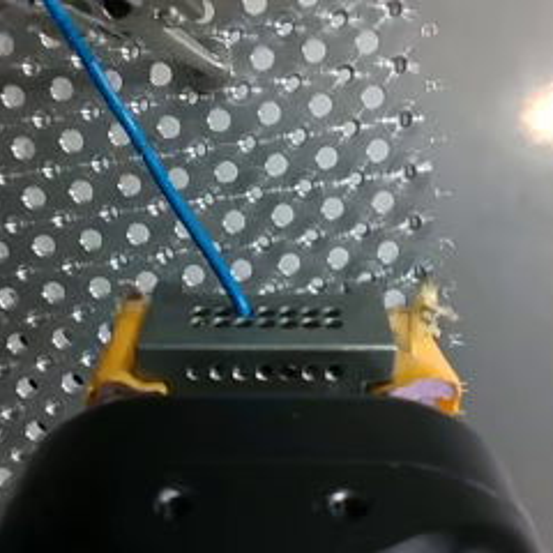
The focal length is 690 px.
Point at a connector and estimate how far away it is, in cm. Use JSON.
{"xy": [261, 328], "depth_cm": 11.6}
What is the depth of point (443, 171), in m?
0.27
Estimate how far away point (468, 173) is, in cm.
26.6
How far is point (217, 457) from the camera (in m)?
0.08
